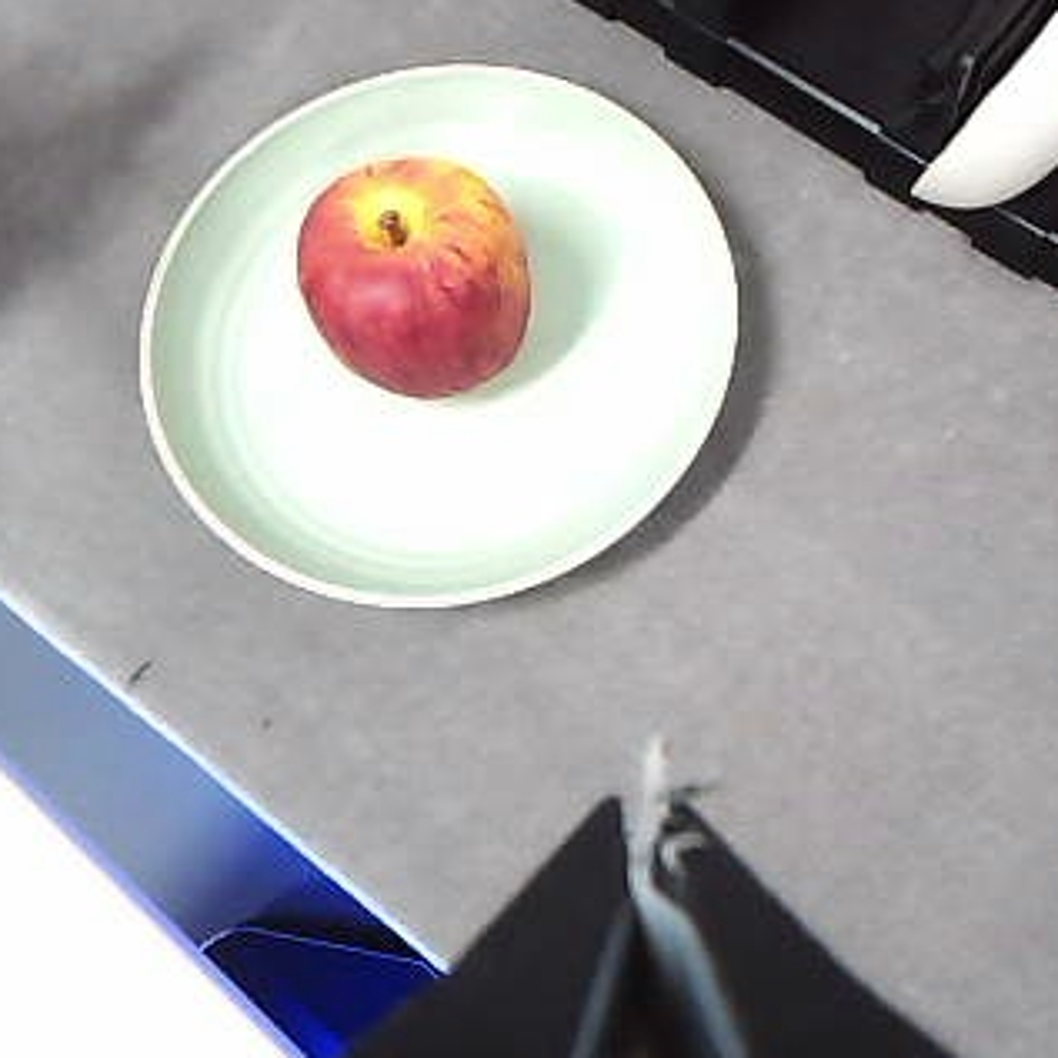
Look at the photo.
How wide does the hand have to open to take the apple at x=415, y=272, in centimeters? approximately 7.2 cm
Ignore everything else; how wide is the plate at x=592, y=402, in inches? approximately 7.7 in
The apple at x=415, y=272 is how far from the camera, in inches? approximately 17.7 in
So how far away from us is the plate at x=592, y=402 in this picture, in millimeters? approximately 498 mm
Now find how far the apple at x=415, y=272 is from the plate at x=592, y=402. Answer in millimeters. approximately 78 mm
